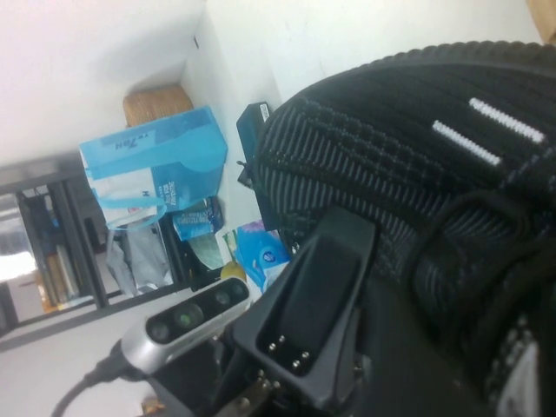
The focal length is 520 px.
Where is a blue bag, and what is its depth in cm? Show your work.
Pixel: (149, 169)
Opposite edges: (93, 190), (226, 149)
Span in the image = sqrt((226 - 93)^2 + (190 - 149)^2) = 139 px
Physical span ≈ 30.1 cm
Depth = focal length * physical span / span in the image = 520 * 30.1 / 139 = 112.6 cm
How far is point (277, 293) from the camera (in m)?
0.223
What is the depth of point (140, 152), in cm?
114.5
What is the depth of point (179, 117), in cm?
119.9
